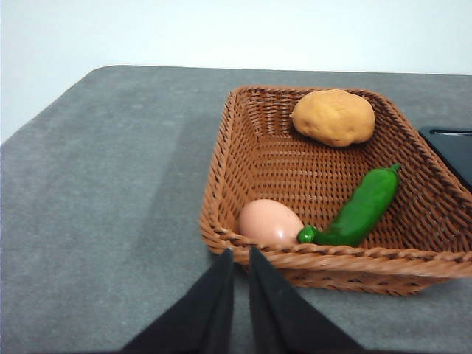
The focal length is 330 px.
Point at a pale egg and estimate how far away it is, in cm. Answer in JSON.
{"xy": [269, 222], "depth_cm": 24.4}
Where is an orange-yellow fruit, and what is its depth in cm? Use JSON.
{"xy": [333, 117], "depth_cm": 37.1}
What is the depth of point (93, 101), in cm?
54.1
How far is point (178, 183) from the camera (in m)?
0.36
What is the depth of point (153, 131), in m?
0.46
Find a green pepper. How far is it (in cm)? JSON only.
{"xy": [361, 207], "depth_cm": 27.3}
